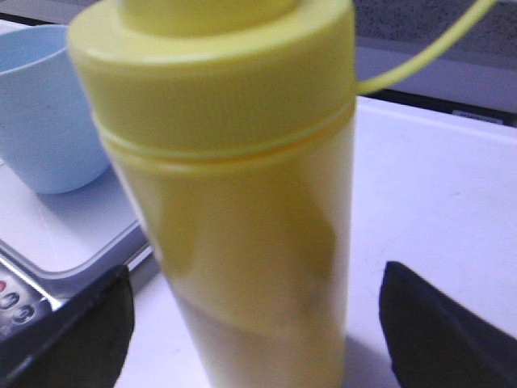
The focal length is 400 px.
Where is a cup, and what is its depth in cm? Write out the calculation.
Position in the image: (51, 147)
Endpoints: (14, 30), (64, 192)
Span in the image = √((64 - 14)² + (192 - 30)²) = 170 px
Actual span ≈ 10.3 cm
Depth = focal length × actual span / span in the image = 400 × 10.3 / 170 = 24.2 cm
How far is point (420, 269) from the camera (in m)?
0.23
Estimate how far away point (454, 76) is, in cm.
33.3
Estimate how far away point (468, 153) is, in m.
0.30
